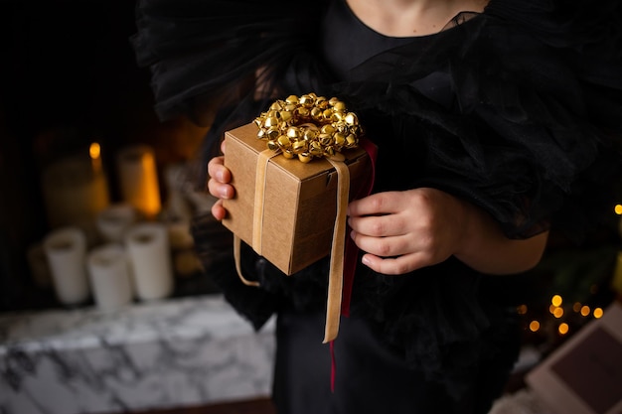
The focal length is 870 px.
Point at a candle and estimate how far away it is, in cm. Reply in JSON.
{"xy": [75, 194], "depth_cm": 151.7}
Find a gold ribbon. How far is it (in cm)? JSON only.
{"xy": [337, 251], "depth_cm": 76.9}
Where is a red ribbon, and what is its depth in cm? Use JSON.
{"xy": [352, 251], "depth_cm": 81.2}
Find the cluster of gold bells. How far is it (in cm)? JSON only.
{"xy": [309, 127], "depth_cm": 73.4}
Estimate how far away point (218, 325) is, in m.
1.44
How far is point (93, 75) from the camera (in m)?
1.45
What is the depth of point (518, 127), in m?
0.76
